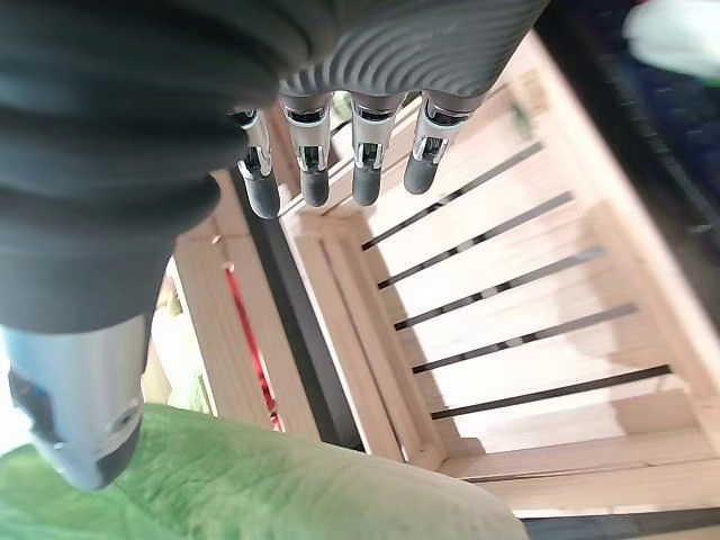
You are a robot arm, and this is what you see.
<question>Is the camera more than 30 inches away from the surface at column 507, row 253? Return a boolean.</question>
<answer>false</answer>
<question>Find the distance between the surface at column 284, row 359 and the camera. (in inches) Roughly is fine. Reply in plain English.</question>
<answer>20 inches.</answer>
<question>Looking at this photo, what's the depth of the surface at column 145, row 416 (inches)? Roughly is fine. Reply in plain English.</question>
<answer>It's about 6 inches away.</answer>
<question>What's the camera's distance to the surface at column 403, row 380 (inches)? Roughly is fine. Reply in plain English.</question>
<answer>23 inches or so.</answer>
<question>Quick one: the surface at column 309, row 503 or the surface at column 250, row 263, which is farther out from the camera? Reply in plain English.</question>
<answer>I think the surface at column 250, row 263.</answer>
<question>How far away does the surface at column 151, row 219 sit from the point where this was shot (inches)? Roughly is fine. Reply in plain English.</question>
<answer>Around 2 inches.</answer>
